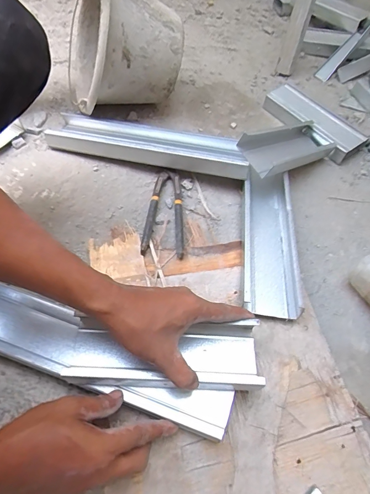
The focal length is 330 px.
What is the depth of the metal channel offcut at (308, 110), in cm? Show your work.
Endpoints: (269, 92), (353, 151)
Physical size ~ 21.9 cm
Size in pixels = sqrt((353 - 269)**2 + (151 - 92)**2) = 103 px
Depth = focal length * physical size / size in pixels = 330 * 21.9 / 103 = 70.2 cm
